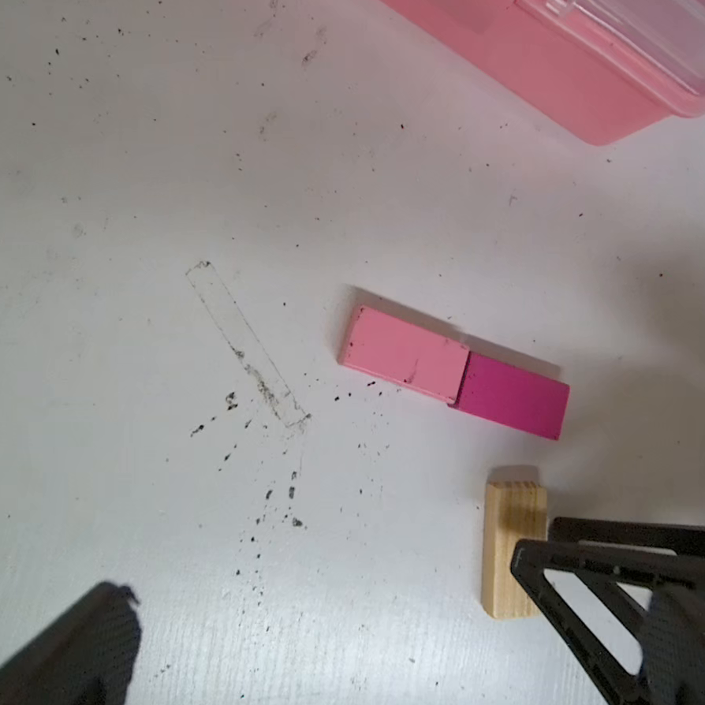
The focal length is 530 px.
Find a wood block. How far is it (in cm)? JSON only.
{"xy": [514, 500], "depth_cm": 26.8}
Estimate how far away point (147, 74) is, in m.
0.24
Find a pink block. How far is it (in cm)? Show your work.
Pixel: (398, 352)
Edges: (348, 333), (464, 374)
Size in pixels = √((464 − 348)² + (374 − 333)²) = 123 px
Actual size ≈ 6.1 cm
Distance = focal length × actual size / size in pixels = 530 × 6.1 / 123 = 26.3 cm
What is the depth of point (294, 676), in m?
0.25
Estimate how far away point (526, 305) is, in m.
0.29
